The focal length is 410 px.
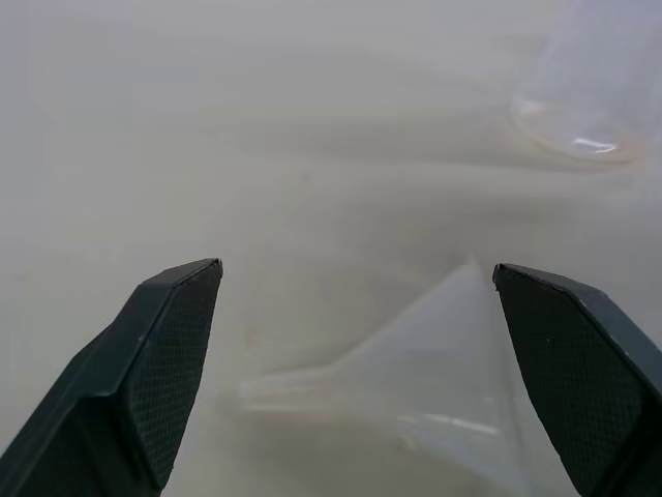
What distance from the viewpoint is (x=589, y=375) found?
6.7 cm

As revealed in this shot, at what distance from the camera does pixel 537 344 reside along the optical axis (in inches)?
3.20

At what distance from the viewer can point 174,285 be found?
0.07 m

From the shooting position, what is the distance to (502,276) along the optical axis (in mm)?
100

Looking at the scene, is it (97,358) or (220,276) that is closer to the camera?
(97,358)

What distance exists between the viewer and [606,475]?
0.205 feet

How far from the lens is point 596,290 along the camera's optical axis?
74 mm

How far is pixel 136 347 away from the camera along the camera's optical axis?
60mm

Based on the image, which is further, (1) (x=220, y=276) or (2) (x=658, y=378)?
(1) (x=220, y=276)

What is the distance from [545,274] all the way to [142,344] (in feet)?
0.27

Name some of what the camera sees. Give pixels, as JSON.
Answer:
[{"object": "funnel", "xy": [434, 383]}]

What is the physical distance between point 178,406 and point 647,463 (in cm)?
7.3

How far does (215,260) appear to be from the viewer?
96 millimetres

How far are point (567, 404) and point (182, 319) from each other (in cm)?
7.0

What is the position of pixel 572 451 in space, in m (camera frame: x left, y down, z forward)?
(-0.042, 0.035, 0.069)

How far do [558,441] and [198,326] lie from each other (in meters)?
0.07

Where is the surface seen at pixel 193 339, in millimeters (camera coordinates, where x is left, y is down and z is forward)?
(27, 18, 80)
